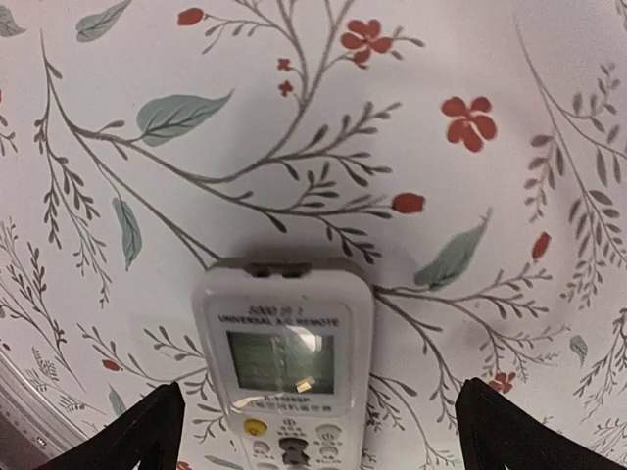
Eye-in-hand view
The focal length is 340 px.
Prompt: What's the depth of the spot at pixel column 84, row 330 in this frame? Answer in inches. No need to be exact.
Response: 5

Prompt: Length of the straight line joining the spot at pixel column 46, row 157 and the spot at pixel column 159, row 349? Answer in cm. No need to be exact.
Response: 9

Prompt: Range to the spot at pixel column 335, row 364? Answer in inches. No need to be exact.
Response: 3

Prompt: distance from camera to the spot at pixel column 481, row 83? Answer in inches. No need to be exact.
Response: 3

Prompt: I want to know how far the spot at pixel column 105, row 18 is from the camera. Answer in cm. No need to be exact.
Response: 8

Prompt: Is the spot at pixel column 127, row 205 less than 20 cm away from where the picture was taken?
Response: Yes.

